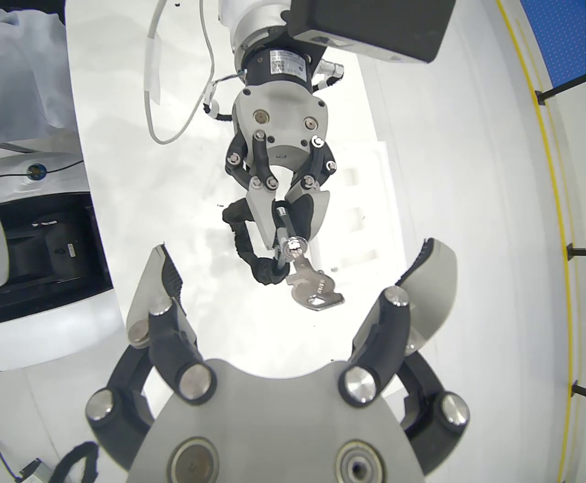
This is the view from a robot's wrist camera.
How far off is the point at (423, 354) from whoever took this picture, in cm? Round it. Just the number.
128
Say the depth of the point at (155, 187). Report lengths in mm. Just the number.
392
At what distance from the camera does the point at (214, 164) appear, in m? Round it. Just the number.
0.42
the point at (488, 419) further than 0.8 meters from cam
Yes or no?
yes
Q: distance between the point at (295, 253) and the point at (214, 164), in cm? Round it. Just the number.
34
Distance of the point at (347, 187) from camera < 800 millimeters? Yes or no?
yes
